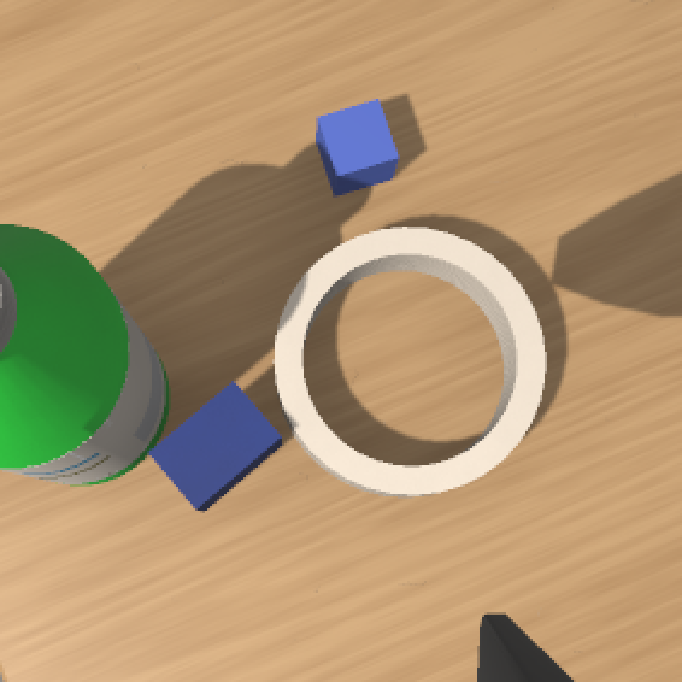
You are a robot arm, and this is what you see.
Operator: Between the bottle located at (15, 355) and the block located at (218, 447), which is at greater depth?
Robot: The block
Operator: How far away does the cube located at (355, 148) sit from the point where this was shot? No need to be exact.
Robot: Approximately 39 centimeters
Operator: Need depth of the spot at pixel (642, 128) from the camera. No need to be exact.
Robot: Approximately 42 centimeters
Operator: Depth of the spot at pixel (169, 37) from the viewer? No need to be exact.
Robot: Approximately 42 centimeters
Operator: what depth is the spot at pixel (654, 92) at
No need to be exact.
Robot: Approximately 42 centimeters
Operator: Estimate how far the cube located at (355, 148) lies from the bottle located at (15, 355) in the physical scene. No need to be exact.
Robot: Approximately 18 centimeters
